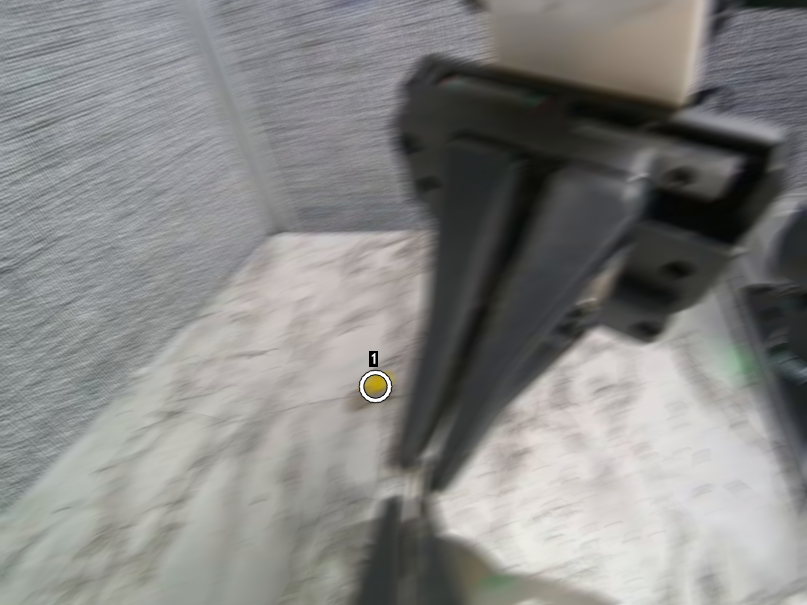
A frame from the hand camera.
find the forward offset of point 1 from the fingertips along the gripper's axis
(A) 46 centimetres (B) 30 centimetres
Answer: (B) 30 centimetres
